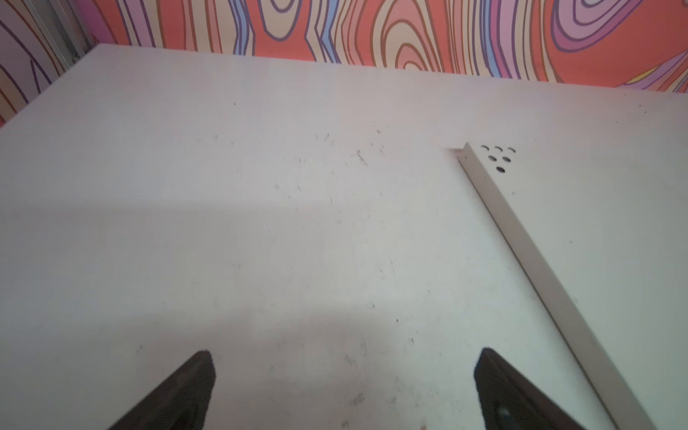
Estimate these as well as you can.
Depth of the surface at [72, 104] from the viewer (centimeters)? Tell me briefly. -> Relative to the camera, the surface at [72, 104] sits at a depth of 25.0 centimeters.
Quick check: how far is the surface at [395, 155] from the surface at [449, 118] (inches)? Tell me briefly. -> The distance separating the surface at [395, 155] and the surface at [449, 118] is roughly 4.6 inches.
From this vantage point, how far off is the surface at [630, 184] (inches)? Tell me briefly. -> Seen from the camera, the surface at [630, 184] lies at a depth of 10.6 inches.
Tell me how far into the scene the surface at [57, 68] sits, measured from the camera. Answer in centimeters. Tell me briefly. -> The range from the camera to the surface at [57, 68] is 31.4 centimeters.
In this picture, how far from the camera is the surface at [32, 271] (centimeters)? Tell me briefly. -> The z-distance from the camera to the surface at [32, 271] is 14.6 centimeters.
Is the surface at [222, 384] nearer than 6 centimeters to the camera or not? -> No
